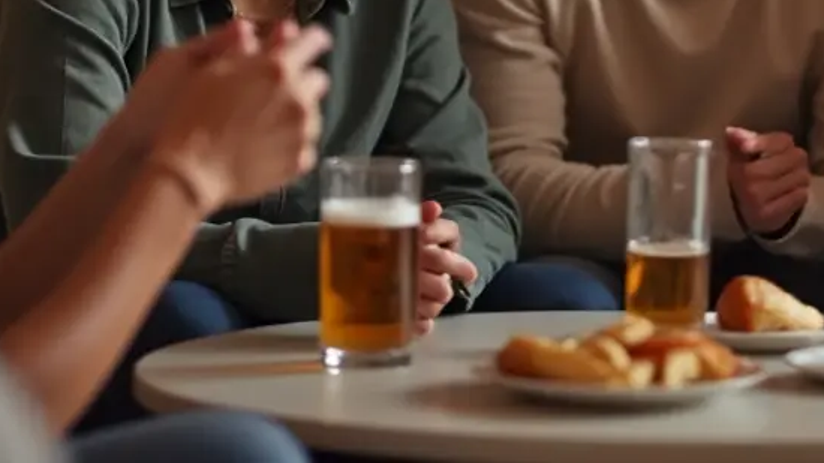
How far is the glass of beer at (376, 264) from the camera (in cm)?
267.9
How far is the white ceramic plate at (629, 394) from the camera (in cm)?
255.5
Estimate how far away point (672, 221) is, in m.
2.803
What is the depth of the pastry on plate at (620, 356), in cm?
258.6
